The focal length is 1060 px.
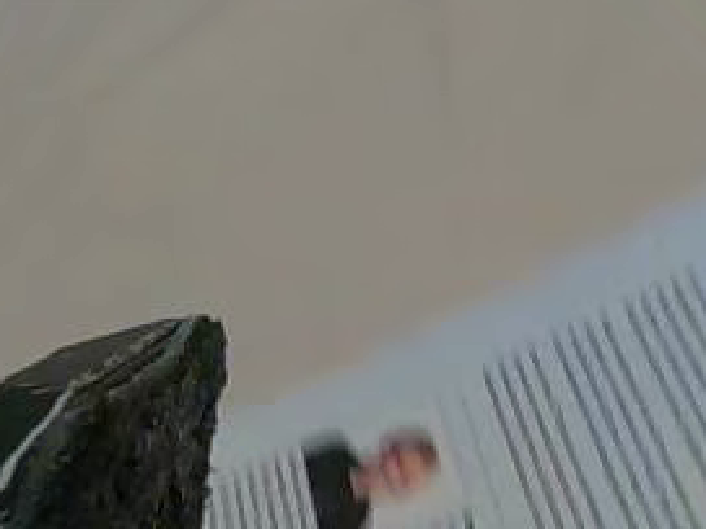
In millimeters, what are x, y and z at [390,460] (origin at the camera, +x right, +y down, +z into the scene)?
(9, 48, 263)

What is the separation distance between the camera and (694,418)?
236mm

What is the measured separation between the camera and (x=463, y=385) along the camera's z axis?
26.7cm

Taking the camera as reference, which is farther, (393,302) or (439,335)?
(393,302)

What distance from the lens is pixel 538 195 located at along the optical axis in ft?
1.087

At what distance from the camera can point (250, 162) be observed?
39.6 cm

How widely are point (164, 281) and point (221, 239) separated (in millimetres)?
23

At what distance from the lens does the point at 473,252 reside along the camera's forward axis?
32.4 cm

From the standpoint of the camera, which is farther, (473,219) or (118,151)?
(118,151)

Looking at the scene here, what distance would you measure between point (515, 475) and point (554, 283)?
54mm

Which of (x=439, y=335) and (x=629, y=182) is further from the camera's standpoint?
(x=629, y=182)

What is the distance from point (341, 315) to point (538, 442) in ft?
0.306

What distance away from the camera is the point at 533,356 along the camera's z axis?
26.3cm

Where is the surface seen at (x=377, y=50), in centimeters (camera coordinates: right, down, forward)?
(1.0, -8.3, 41.8)

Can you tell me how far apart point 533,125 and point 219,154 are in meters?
0.121

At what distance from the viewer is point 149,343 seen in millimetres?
99

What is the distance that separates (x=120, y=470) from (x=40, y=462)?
0.037 feet

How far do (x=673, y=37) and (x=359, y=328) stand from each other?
0.494 feet

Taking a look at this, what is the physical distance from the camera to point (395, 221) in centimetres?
34.6

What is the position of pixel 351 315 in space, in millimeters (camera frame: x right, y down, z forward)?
(0, 16, 324)

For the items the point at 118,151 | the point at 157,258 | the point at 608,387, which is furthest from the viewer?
the point at 118,151

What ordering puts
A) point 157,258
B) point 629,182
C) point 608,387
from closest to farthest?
point 608,387 < point 629,182 < point 157,258

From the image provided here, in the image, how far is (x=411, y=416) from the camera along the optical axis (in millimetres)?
268
